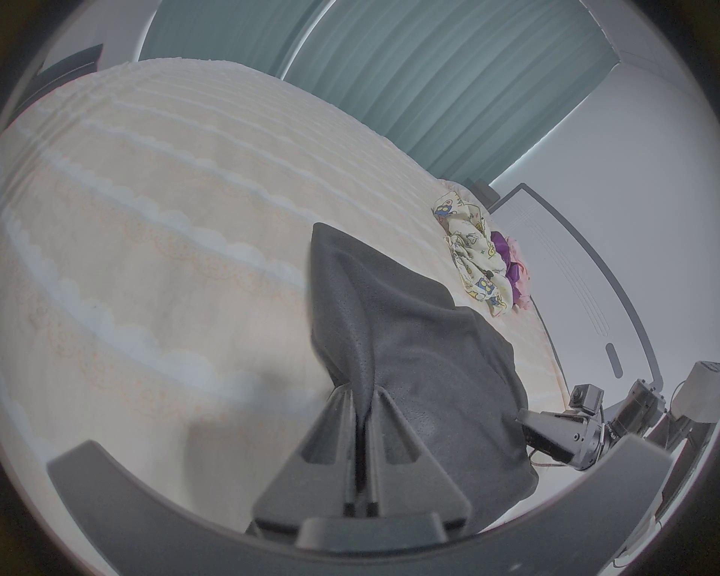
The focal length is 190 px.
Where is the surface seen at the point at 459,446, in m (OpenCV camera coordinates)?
(0.075, 0.117, 0.110)

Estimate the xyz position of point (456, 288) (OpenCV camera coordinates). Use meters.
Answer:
(0.153, 0.000, 0.286)

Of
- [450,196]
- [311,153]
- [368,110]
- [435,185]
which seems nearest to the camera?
[311,153]

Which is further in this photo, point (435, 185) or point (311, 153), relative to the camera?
point (435, 185)

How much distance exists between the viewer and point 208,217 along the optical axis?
111mm

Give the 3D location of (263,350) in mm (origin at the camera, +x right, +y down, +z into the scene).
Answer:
(-50, 32, 93)

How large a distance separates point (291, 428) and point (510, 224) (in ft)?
4.985

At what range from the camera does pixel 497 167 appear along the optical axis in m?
1.285

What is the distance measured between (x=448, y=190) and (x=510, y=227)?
50.0 centimetres

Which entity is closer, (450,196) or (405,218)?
(405,218)

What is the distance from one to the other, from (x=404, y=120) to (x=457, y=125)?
0.404 m

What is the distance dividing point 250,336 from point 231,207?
0.102 m

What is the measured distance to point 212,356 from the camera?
0.250 feet

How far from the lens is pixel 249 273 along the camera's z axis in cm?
11.1

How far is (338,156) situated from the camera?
31.1 cm

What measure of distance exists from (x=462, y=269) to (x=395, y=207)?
6.68 inches

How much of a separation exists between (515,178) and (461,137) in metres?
0.533

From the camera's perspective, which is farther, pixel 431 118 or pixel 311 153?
pixel 431 118

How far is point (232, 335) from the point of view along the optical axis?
0.286 ft

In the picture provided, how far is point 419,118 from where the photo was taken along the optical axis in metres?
1.059

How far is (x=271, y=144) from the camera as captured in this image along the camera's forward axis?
209mm

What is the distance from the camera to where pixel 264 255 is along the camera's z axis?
0.405 ft

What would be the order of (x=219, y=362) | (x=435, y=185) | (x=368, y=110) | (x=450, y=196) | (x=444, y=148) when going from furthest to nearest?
(x=444, y=148) > (x=368, y=110) > (x=435, y=185) > (x=450, y=196) > (x=219, y=362)
